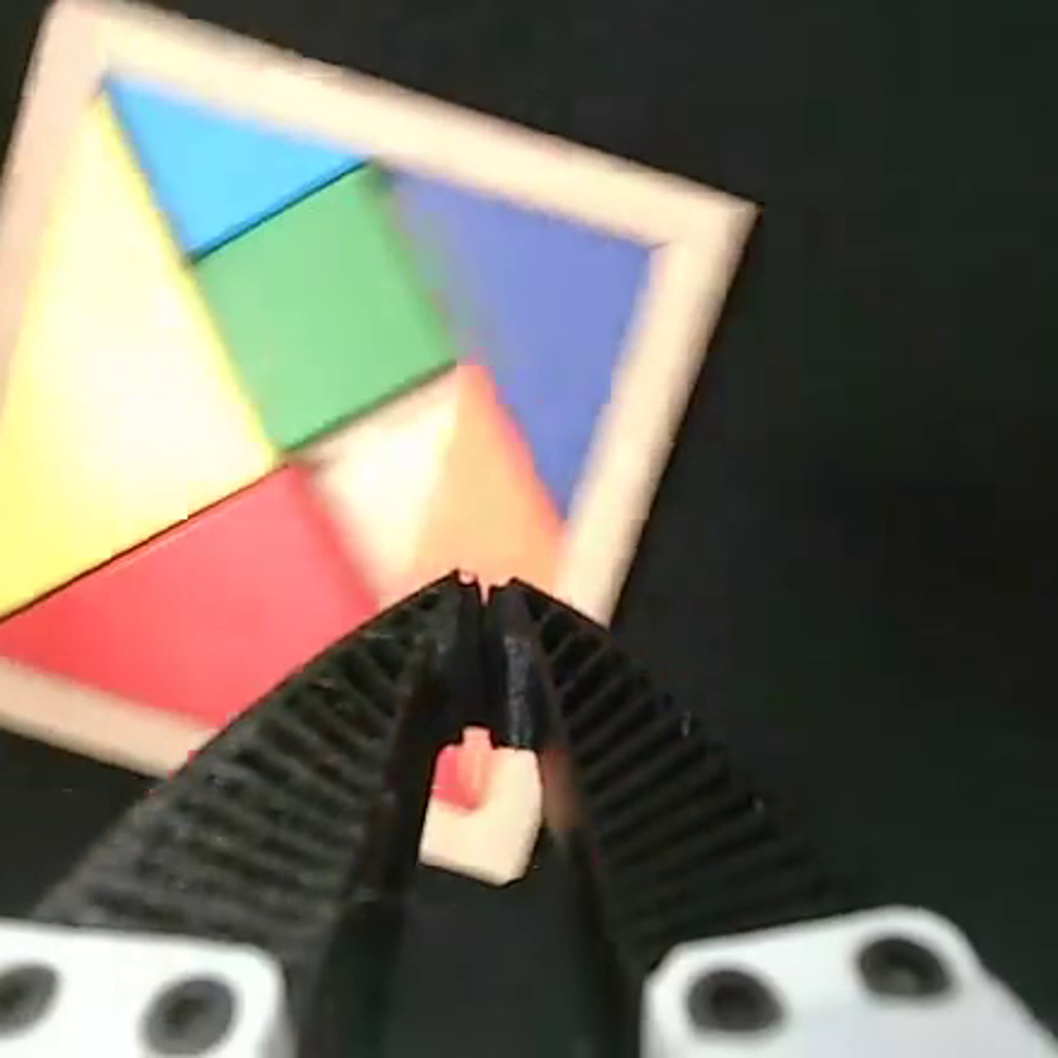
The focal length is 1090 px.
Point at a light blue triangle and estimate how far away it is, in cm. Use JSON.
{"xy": [224, 157], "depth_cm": 18.3}
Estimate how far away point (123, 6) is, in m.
0.182
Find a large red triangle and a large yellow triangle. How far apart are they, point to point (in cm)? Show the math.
Large red triangle: pixel (191, 611), depth ≈ 19.1 cm
Large yellow triangle: pixel (119, 436), depth ≈ 18.8 cm
Offset in the image plane ≈ 3.3 cm
Depth offset = 19.1 − 18.8 = 0.3 cm
Straight-line distance = √(offset in the image plane² + depth offset²) = √(3.3² + 0.3²) = 3.3 cm
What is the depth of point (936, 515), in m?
0.184
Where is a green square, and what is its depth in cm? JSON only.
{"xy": [321, 337], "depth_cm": 18.4}
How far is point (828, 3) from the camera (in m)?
0.175
